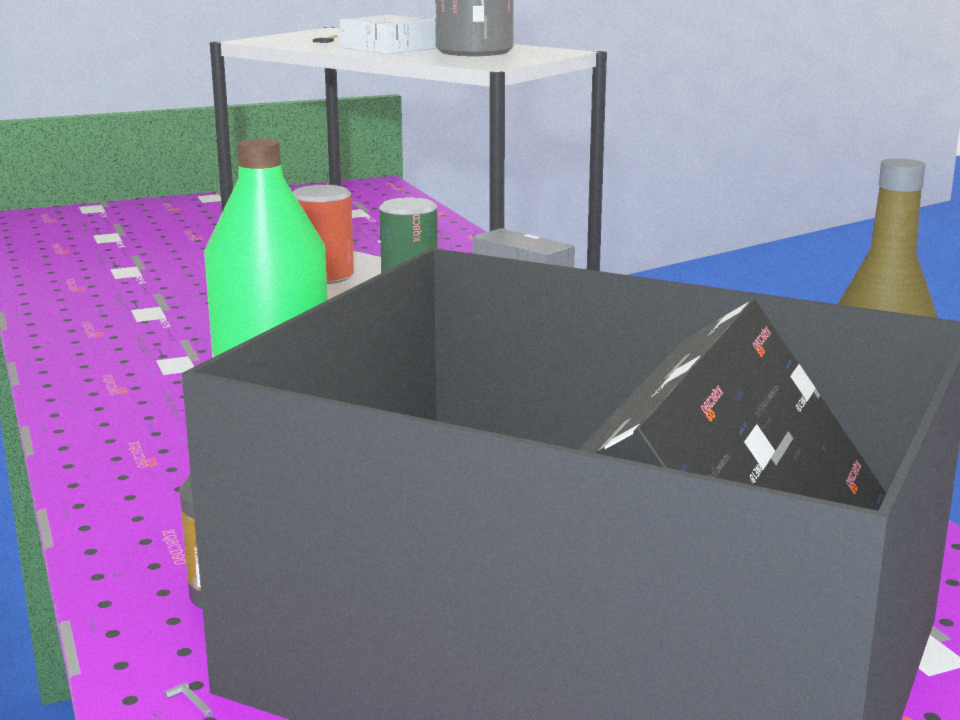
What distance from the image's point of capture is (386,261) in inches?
58.58

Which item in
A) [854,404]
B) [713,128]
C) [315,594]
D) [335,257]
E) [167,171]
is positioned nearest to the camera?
[315,594]

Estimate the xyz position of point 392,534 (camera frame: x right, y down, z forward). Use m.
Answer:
(-0.049, 0.097, 0.720)

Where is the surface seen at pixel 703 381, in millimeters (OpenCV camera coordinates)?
(126, 12, 732)

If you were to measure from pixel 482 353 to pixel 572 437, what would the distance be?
95 mm

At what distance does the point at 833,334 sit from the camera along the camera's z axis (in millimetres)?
875

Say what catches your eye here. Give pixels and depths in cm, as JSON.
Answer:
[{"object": "box", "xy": [387, 34], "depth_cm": 140.7}]

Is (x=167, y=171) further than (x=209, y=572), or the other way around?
(x=167, y=171)

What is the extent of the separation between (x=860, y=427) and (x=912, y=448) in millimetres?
237

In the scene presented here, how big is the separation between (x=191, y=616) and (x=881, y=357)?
50.8 cm

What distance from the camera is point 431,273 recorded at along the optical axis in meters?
1.001

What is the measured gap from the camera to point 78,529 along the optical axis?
3.409 feet

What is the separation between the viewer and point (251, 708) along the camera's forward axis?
81.6cm

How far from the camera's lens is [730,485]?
615mm

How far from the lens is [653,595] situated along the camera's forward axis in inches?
25.76

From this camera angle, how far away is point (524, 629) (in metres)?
0.699

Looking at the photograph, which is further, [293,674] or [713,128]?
[713,128]

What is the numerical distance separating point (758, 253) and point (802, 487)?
4.417 m
